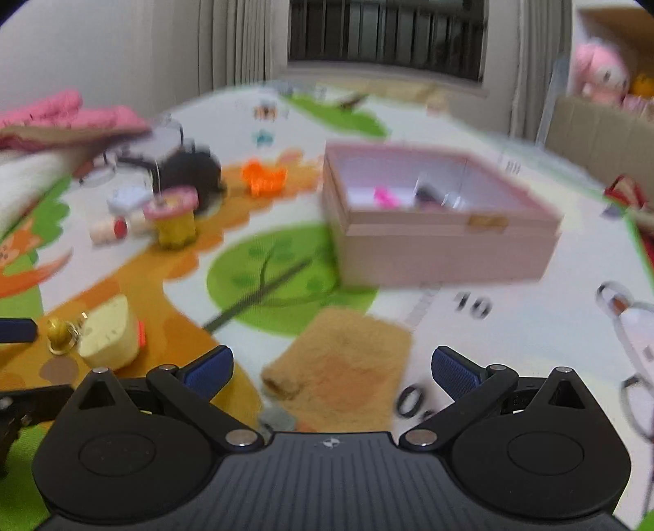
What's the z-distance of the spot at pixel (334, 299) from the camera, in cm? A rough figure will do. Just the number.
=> 22
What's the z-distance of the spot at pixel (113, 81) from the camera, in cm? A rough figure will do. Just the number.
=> 86
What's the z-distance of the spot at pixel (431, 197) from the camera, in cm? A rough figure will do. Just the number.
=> 33
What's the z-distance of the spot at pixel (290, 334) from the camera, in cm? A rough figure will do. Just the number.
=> 19
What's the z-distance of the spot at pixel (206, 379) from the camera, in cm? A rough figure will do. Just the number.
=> 10
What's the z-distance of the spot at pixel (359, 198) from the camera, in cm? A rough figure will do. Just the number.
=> 37
